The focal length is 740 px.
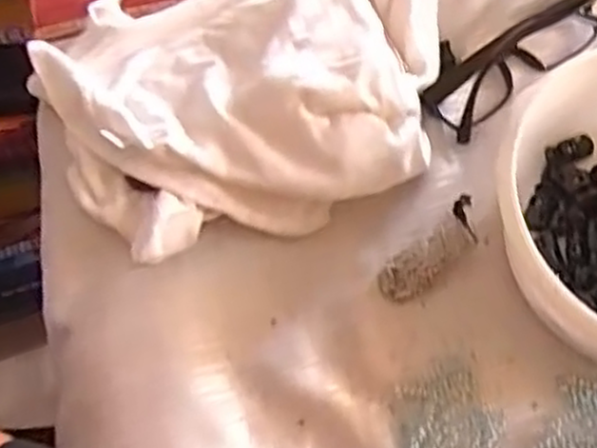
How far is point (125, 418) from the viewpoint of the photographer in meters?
0.378

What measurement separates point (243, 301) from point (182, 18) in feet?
0.576

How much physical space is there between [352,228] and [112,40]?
0.178 metres

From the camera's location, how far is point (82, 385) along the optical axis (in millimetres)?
388

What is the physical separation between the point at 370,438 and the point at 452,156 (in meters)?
0.155

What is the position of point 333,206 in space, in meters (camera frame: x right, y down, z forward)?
(0.020, -0.010, 0.410)

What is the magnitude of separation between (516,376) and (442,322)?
4.5 cm

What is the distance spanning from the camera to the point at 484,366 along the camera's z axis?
0.370m

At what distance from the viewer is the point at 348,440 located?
36.5 centimetres

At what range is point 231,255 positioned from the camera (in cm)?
40.8

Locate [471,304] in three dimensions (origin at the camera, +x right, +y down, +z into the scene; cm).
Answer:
(8.9, 4.2, 38.2)

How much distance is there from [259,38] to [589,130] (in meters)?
0.200

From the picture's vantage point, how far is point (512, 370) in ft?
1.210

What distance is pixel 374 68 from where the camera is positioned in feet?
1.209

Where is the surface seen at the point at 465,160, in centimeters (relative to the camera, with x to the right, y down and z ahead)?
(9.5, -3.6, 41.3)

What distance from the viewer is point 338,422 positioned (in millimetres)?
369

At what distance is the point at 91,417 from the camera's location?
384mm

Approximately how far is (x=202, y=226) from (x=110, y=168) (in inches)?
2.31
